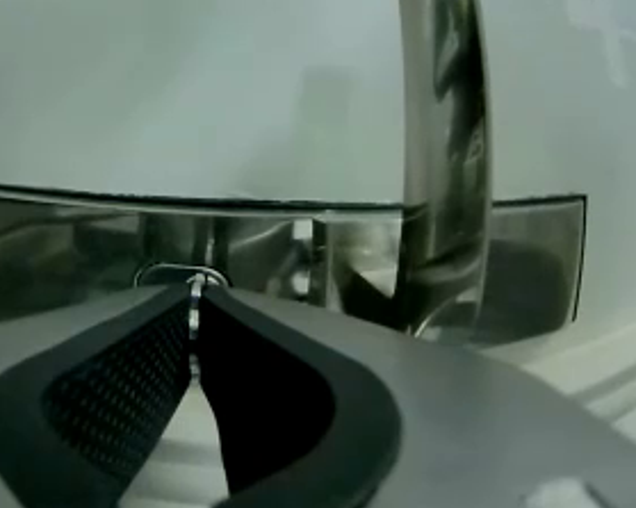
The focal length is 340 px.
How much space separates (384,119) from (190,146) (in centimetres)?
8.7

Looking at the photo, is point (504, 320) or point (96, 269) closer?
point (96, 269)

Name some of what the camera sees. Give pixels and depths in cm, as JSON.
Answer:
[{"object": "thin metal key", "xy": [194, 308], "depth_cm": 11.2}, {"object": "lock plate", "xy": [35, 251], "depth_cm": 12.3}]

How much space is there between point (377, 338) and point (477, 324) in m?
0.101

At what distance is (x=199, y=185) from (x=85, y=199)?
5.2cm

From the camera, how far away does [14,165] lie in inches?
4.60

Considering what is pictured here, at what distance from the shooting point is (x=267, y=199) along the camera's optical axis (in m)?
0.146

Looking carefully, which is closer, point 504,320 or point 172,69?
point 172,69

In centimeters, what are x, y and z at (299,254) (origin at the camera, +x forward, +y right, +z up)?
(14.3, -0.7, 0.0)

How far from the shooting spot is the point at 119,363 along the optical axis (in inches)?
2.91

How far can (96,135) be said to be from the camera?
12.3cm

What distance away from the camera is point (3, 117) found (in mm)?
109

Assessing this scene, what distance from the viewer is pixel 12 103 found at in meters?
0.109

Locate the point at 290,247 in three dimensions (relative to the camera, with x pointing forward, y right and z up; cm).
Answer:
(14.2, -1.1, 0.3)

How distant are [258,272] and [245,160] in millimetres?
46

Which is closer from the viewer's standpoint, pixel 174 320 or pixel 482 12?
pixel 174 320

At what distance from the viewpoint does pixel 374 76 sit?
0.472 feet

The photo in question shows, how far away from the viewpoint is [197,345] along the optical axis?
0.368 ft
